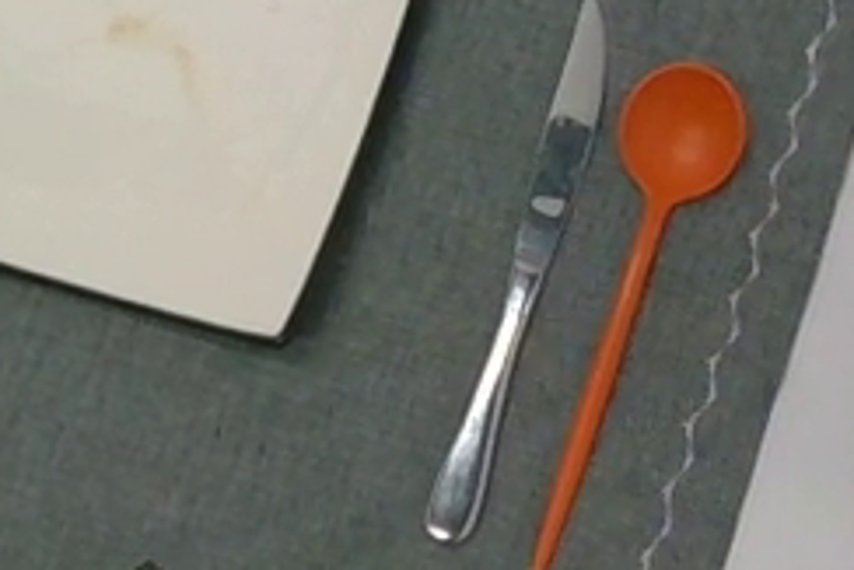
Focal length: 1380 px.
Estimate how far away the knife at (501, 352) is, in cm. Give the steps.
Physical size ~ 18.1 cm
Edges: (444, 541), (601, 26)
Size in pixels = sqrt((601 - 444)**2 + (541 - 26)**2) = 538 px
Depth = focal length * physical size / size in pixels = 1380 * 18.1 / 538 = 46.4 cm
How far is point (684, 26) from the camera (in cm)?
46.6
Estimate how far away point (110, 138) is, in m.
0.446
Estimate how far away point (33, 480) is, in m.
0.448
